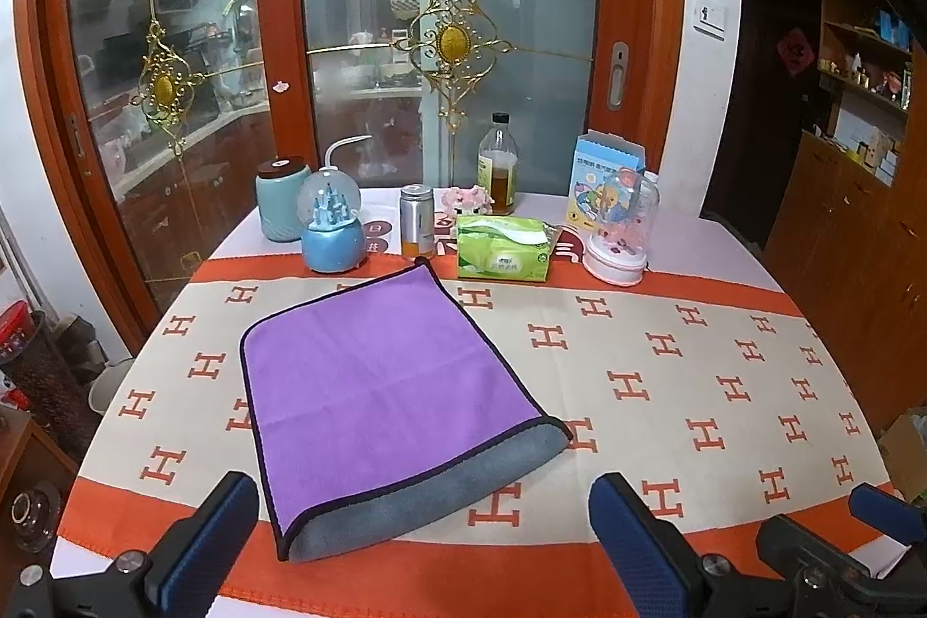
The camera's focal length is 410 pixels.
- Were the bottle seen at (x=496, y=165) swapped with the snow globe, would the bottle seen at (x=496, y=165) move toward the left side of the frame?
= yes
- Suppose the green tissue pack is pushed on its right side, camera view. Does it slide toward the snow globe?
= yes
- If told to leave out the narrower object, which of the green tissue pack or the purple towel seen at (x=382, y=377) would you keep?
= the purple towel
- The domed toy would end up on which side, left or right, if the picture were turned through 360°?
= right
